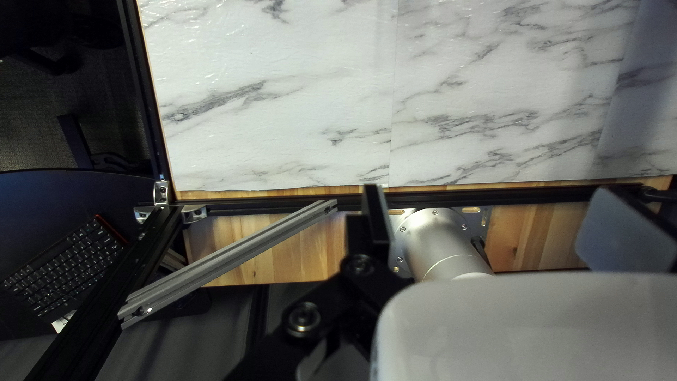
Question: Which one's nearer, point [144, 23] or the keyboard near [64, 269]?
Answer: point [144, 23]

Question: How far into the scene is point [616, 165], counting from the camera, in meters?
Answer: 0.566

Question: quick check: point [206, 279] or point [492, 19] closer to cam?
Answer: point [206, 279]

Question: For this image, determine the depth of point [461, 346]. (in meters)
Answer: 0.064

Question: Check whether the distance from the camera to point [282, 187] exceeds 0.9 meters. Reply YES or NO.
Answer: NO.

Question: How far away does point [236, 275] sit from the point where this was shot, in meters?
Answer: 0.602

